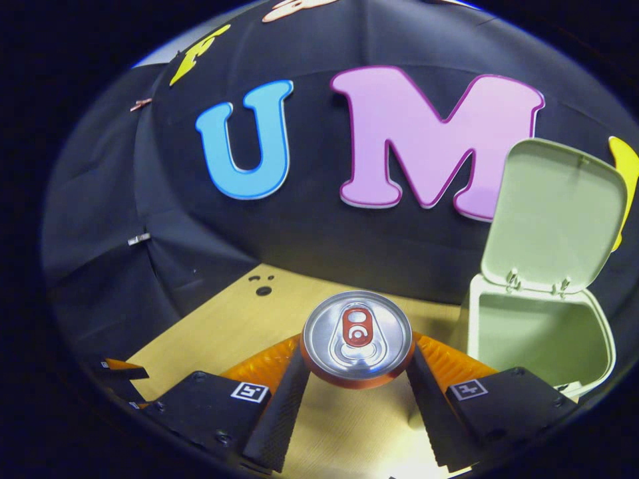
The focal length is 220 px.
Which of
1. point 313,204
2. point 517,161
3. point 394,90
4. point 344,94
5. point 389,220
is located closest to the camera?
point 517,161

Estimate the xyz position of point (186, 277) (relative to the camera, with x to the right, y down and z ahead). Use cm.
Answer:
(-55.7, 16.5, 74.6)

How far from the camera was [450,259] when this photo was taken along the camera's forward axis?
0.367 m

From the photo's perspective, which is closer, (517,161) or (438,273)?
(517,161)

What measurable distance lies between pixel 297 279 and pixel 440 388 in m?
0.665

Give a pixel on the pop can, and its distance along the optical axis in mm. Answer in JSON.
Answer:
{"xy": [358, 338], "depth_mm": 87}

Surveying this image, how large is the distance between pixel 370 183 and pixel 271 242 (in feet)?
1.212

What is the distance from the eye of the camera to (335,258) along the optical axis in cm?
53.2

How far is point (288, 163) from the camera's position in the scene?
1.312ft

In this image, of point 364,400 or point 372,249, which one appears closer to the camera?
point 364,400

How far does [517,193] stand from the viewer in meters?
0.135

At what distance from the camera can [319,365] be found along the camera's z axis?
0.264 feet

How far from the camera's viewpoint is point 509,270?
0.169 meters

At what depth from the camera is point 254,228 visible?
59.9cm

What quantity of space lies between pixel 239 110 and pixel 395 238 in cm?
45.5

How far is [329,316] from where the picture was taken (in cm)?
9.7

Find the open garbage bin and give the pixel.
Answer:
[538, 333]

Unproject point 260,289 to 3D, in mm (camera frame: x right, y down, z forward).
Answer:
(-199, 182, 675)

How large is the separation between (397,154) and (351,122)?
3.78 inches
